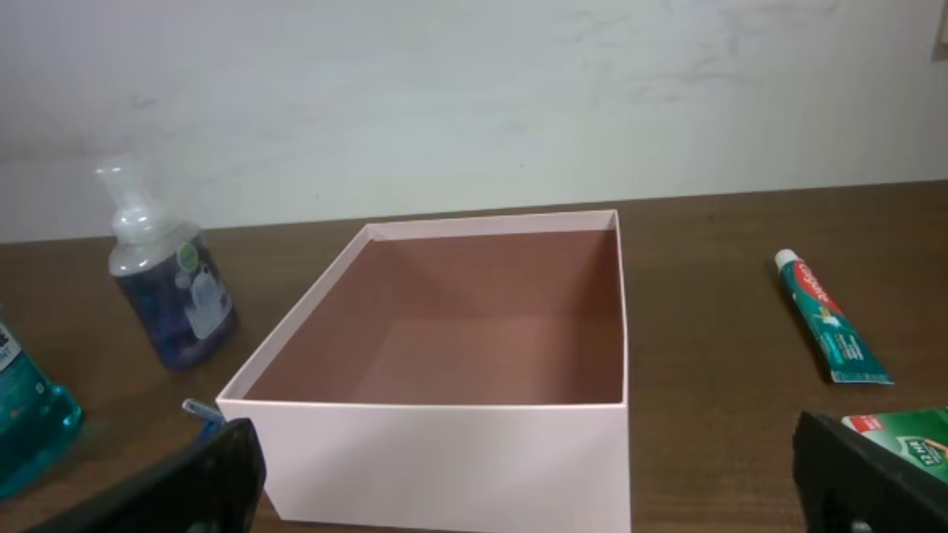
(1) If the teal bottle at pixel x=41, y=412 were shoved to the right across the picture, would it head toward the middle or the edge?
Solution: the middle
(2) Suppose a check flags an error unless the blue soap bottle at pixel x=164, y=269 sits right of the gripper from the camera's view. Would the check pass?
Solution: no
